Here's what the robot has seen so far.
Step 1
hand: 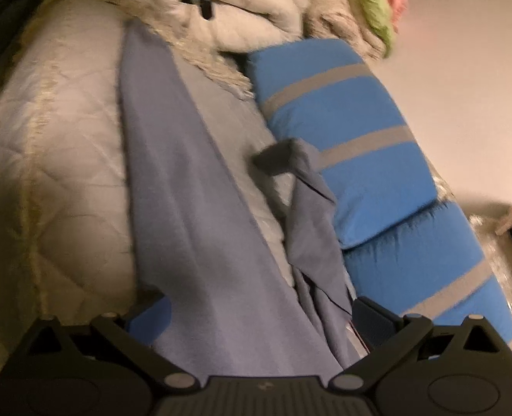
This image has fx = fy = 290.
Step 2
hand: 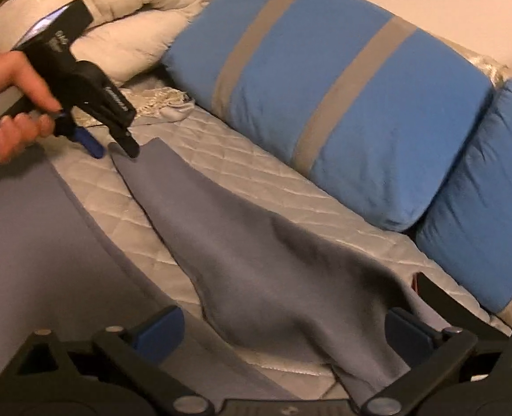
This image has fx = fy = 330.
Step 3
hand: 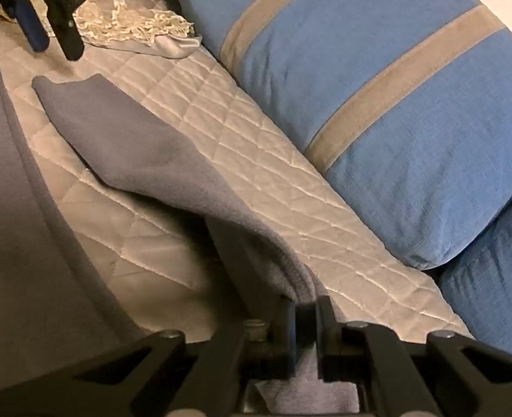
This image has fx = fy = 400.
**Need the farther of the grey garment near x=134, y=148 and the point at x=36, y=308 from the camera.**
the grey garment near x=134, y=148

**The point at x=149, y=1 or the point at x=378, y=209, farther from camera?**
the point at x=149, y=1

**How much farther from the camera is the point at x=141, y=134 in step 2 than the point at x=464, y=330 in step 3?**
121 millimetres

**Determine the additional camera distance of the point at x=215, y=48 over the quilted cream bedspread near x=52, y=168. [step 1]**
514 millimetres

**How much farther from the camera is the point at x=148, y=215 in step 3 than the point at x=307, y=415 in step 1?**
213 millimetres

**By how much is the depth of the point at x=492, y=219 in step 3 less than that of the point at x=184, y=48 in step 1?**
97 millimetres

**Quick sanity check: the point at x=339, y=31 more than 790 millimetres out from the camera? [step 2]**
no

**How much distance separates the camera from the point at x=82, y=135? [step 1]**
185 millimetres

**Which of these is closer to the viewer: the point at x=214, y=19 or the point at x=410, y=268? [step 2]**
the point at x=410, y=268

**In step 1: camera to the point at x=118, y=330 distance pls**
73 millimetres

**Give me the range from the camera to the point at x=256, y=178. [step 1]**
451 millimetres

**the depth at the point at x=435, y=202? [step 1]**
619 millimetres

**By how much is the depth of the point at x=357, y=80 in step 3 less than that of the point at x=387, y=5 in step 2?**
300 millimetres

